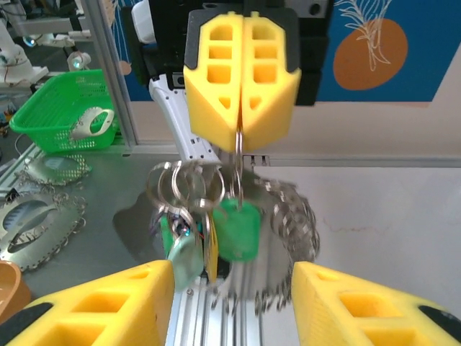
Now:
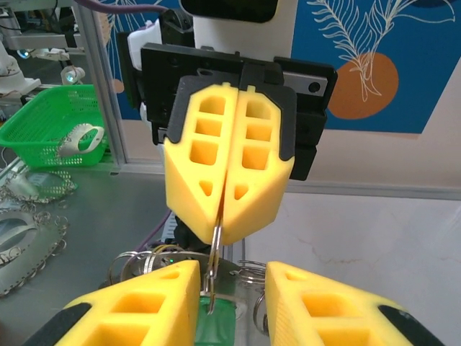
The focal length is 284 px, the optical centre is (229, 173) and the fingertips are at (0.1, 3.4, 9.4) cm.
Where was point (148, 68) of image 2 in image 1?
[158, 11]
